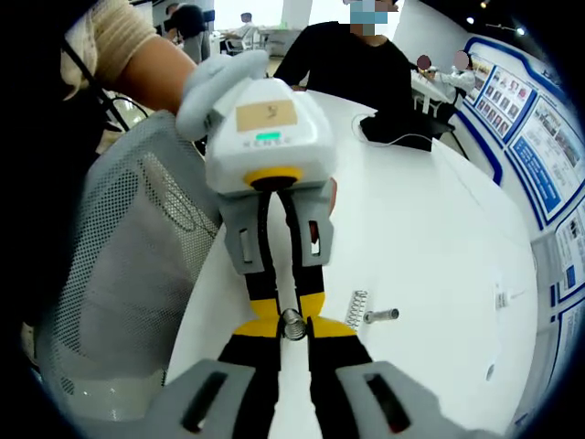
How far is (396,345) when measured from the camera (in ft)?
0.631

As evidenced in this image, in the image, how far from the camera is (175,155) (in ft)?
0.578

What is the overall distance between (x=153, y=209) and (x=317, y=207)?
0.222 metres

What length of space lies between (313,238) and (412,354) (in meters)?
0.227

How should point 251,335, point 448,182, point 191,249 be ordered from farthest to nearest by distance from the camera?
1. point 448,182
2. point 191,249
3. point 251,335

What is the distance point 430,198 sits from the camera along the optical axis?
1.079 feet

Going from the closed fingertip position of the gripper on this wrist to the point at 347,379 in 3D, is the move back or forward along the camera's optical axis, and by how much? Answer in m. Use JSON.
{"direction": "back", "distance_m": 0.079}

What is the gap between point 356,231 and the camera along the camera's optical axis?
0.267m

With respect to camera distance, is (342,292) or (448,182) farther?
(448,182)

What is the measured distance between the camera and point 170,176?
0.632ft

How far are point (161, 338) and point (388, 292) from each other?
329 mm

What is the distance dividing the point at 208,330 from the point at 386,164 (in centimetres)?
41.7

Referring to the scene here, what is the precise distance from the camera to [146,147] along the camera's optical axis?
14.6 centimetres

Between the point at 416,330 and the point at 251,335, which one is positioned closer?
the point at 251,335

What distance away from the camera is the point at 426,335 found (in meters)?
0.199

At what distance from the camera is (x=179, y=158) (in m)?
0.181

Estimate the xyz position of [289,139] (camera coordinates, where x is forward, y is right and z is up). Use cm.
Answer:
(7.0, -0.3, 3.4)

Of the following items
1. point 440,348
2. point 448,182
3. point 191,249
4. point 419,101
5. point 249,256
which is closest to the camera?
point 249,256

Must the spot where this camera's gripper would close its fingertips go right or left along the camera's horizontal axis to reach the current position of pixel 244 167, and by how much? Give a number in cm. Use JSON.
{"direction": "left", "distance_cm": 2.5}

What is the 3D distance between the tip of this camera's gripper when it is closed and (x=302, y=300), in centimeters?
1.6

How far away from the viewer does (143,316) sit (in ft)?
0.537

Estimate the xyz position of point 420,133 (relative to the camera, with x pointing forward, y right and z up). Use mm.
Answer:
(382, 321, 240)

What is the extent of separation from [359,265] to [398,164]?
0.856 ft

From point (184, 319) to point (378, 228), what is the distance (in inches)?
11.64

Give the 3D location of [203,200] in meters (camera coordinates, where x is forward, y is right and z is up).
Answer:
(0.233, -0.123, 0.033)

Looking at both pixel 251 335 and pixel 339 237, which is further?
pixel 339 237

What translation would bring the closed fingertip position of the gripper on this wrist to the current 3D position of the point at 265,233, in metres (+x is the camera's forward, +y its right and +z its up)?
(0.022, -0.028, 0.056)
